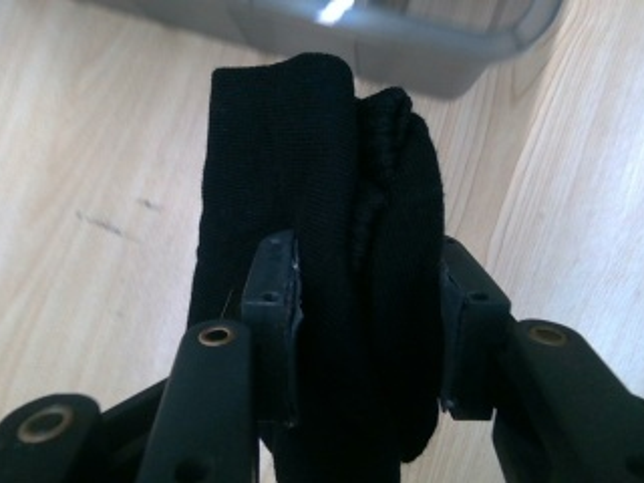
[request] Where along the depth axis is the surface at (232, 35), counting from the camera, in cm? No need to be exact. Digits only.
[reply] 23
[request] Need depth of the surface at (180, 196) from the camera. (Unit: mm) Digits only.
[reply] 242
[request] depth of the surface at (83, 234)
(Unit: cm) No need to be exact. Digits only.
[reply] 25
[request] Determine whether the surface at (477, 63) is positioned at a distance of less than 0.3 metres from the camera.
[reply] Yes.
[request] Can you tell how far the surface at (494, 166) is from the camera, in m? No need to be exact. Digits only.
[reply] 0.23
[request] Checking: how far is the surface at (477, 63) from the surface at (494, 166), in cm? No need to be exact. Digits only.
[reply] 8
